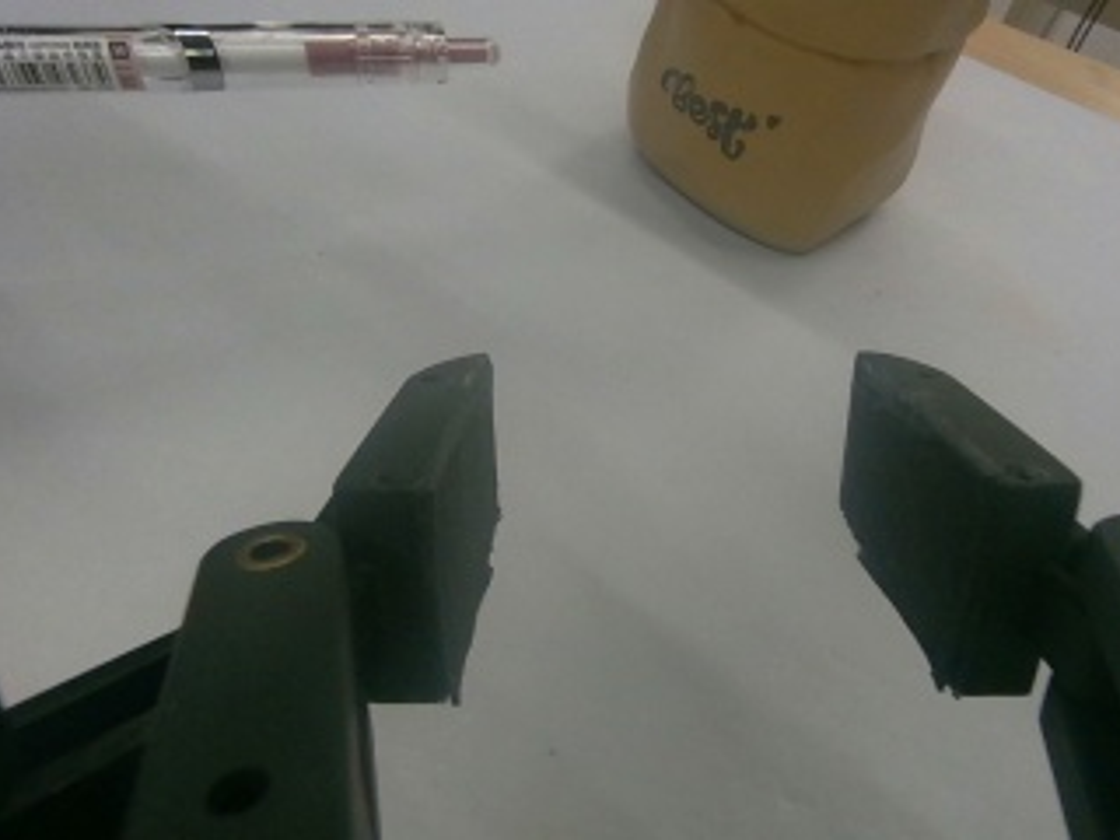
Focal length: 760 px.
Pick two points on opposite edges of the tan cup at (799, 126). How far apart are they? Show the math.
Actual span ~ 8.0 cm
Endpoints: (631, 126), (922, 126)
Apparent span = 922 - 631 = 291 px
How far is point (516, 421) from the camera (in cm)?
17.2
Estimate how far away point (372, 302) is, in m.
0.188
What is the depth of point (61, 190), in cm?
20.1
